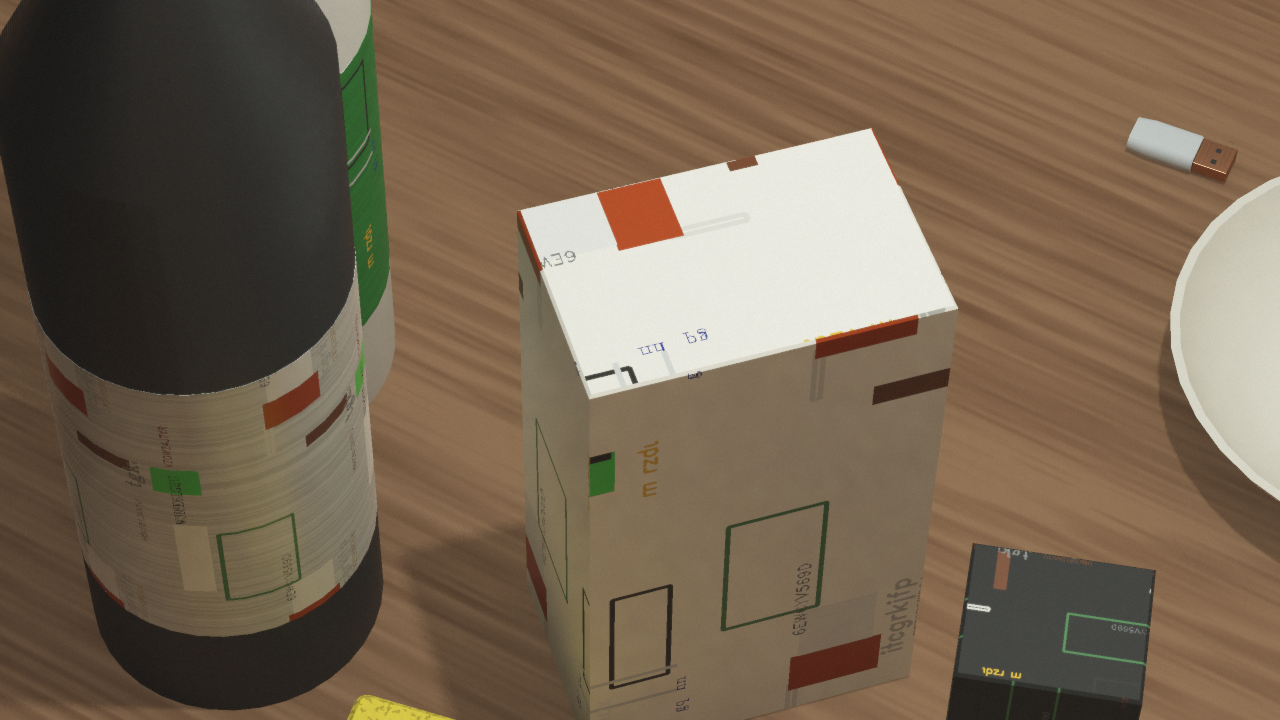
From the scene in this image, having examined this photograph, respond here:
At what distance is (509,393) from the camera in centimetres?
110.3

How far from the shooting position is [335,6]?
956 millimetres

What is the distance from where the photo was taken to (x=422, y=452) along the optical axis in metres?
1.089

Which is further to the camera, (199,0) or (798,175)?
(798,175)

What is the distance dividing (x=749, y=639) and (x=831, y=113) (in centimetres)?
24.8

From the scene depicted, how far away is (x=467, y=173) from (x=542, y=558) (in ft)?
0.621

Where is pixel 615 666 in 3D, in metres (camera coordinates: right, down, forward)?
(-0.007, 0.087, 0.984)

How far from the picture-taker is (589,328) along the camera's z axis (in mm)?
893

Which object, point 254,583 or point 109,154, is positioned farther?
point 254,583

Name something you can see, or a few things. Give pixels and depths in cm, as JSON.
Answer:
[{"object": "plug", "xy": [1181, 149], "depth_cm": 115.9}]

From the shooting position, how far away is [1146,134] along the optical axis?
1163 millimetres

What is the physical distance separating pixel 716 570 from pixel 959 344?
18.7 centimetres

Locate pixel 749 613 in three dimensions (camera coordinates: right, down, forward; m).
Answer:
(0.031, 0.072, 0.984)

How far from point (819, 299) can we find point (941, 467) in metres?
0.200

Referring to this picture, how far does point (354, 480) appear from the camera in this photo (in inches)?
38.72

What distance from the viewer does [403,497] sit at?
1078 mm

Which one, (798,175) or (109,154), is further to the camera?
(798,175)

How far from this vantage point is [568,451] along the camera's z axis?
92.9 centimetres
